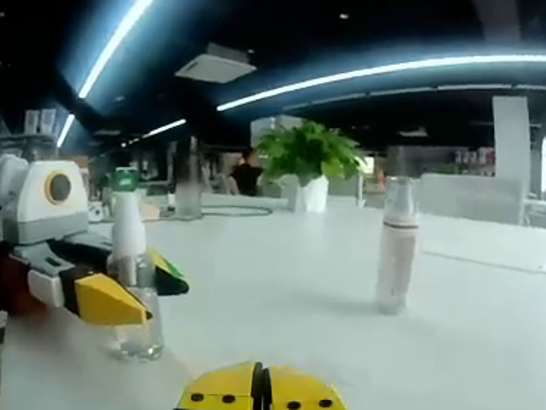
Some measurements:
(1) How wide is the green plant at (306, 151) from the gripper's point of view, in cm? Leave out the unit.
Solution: 19.1
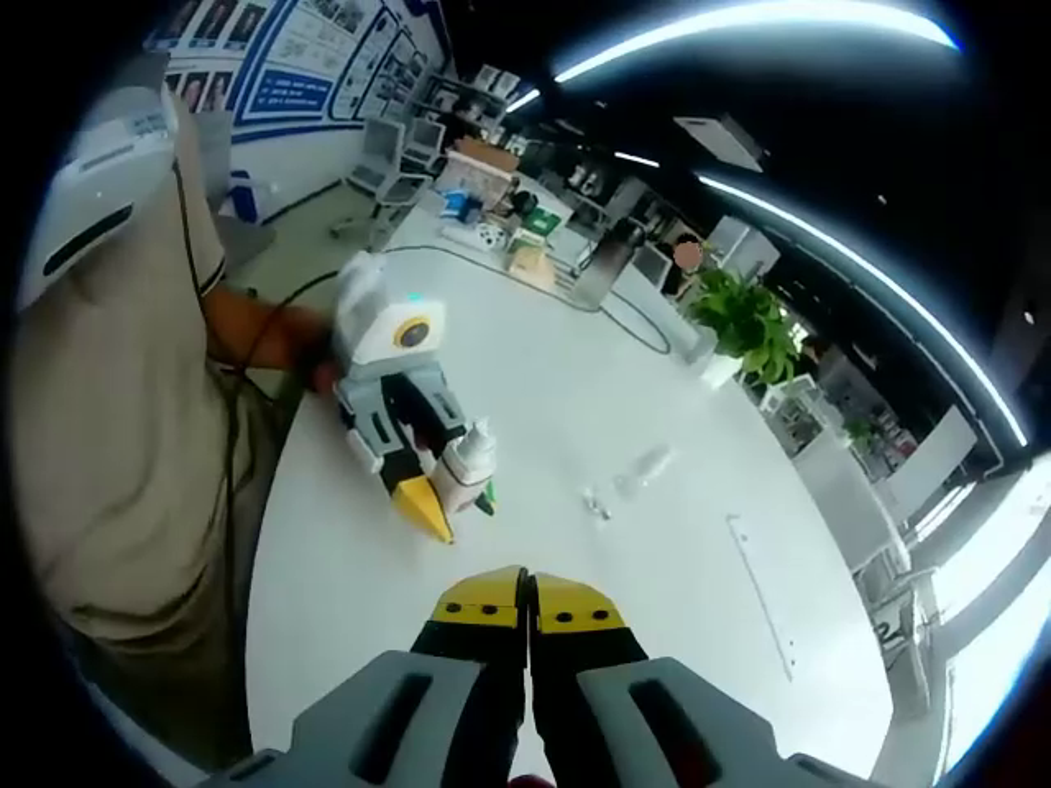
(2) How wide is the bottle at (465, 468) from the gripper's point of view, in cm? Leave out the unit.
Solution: 3.0
